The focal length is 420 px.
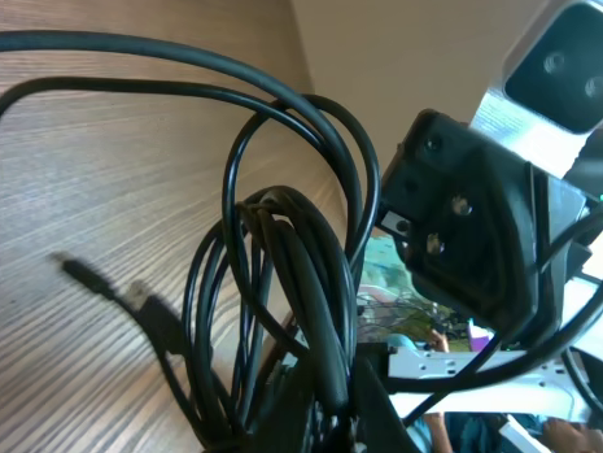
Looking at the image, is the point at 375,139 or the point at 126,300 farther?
the point at 375,139

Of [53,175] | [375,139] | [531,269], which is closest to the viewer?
[531,269]

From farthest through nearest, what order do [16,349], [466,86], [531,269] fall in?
[466,86]
[16,349]
[531,269]

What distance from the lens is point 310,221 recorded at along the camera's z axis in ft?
0.35

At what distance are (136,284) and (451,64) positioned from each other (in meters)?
0.72

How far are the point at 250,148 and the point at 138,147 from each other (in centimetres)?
21.8

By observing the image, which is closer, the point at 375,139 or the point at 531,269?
the point at 531,269

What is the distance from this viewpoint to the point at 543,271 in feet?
0.43

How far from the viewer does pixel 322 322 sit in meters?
0.09

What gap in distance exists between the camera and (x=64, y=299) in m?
0.30

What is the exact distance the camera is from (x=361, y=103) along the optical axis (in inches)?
34.93

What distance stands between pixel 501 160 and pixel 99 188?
303 mm

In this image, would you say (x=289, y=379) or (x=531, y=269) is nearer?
(x=289, y=379)

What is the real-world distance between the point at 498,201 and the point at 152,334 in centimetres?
32.0

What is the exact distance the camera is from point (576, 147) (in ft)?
0.56

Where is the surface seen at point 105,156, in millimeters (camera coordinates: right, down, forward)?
(-160, -58, 359)

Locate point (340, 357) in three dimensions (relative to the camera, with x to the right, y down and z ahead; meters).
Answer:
(0.008, 0.026, 0.084)

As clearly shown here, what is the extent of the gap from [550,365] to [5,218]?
47.1 cm

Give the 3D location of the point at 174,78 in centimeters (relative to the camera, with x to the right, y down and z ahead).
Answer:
(-13.4, -15.7, 45.8)

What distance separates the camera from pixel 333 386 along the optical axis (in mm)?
81

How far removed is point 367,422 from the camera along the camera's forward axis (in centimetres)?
6.5

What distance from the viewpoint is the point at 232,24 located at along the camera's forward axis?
60.0 cm

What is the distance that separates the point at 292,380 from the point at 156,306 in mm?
335
